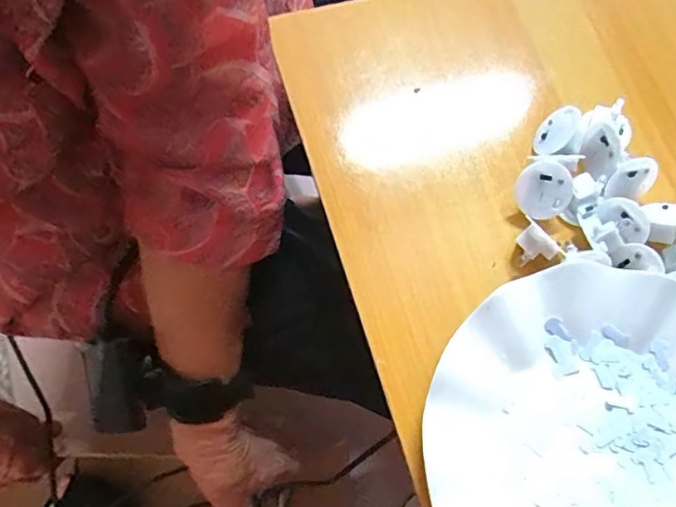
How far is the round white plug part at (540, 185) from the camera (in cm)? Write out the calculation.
Endpoints: (543, 158), (543, 220)
True size ≈ 3.6 cm
Apparent size = 220 − 158 = 62 px
Focal length ≈ 520 px
Depth = focal length × true size / apparent size = 520 × 3.6 / 62 = 30.2 cm
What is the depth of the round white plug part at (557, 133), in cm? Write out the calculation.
Endpoints: (565, 105), (565, 154)
True size ≈ 3.0 cm
Apparent size = 154 − 105 = 49 px
Depth = focal length × true size / apparent size = 520 × 3.0 / 49 = 31.8 cm
